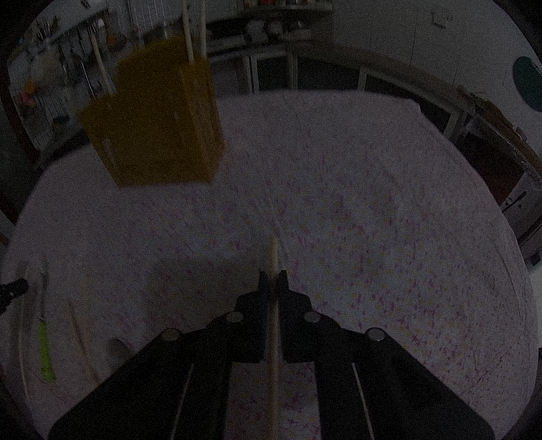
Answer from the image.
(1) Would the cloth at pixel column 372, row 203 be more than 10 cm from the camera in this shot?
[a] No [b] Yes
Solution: b
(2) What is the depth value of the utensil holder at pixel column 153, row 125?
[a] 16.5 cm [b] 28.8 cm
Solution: a
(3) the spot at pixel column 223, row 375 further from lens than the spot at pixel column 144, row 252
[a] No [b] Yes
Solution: a
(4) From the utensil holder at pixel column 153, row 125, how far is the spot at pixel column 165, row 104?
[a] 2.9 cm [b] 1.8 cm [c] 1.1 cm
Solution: a
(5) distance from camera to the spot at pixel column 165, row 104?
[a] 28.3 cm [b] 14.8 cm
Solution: b
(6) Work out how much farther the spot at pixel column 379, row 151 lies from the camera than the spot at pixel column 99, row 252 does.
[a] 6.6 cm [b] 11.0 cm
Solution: a
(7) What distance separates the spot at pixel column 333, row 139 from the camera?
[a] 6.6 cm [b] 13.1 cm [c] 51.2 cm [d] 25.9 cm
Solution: d
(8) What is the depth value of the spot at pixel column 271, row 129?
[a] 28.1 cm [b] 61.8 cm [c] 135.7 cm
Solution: a
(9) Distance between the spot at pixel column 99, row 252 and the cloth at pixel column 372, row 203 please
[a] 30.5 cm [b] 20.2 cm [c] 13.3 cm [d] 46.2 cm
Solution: a
